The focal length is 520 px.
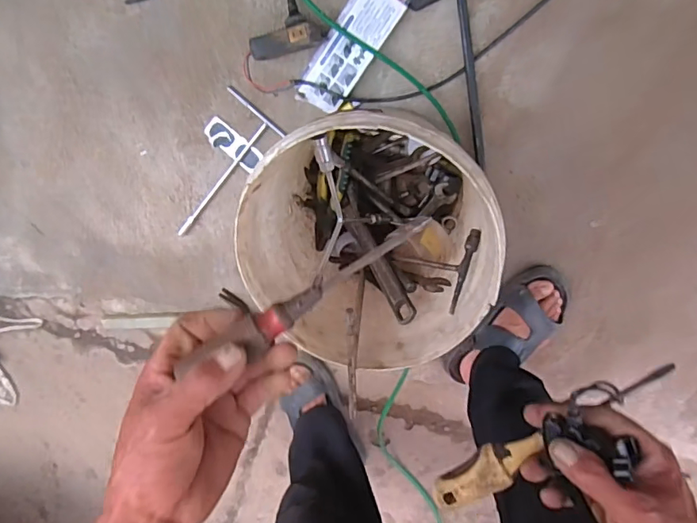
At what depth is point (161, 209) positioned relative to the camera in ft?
3.328

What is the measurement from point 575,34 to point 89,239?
973 millimetres

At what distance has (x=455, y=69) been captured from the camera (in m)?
0.858

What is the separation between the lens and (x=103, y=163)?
0.990 meters

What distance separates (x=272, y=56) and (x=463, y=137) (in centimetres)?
35.2

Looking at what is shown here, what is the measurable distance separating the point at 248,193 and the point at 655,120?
28.36 inches

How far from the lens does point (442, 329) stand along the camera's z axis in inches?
26.47

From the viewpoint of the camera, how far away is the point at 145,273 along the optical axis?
3.554ft

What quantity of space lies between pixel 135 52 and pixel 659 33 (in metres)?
0.890

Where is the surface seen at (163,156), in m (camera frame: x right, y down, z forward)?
(-0.350, -0.201, 0.975)

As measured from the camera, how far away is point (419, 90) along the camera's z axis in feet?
2.845

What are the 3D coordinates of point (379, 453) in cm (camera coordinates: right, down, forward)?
(6.7, 41.4, 118.3)

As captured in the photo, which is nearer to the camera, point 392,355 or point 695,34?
point 392,355

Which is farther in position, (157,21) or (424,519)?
(424,519)

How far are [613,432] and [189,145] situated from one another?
0.822m

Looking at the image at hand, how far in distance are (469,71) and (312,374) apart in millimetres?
669

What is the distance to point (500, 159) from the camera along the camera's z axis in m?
0.895

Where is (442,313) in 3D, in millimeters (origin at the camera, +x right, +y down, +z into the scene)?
(124, 66, 698)

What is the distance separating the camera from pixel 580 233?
0.954 m

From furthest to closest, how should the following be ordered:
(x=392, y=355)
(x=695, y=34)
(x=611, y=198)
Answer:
(x=611, y=198) > (x=695, y=34) > (x=392, y=355)

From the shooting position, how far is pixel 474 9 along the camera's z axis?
83.2 cm

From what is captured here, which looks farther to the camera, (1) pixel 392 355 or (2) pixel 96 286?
(2) pixel 96 286

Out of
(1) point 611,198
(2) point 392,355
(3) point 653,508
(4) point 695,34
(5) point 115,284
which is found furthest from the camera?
(5) point 115,284
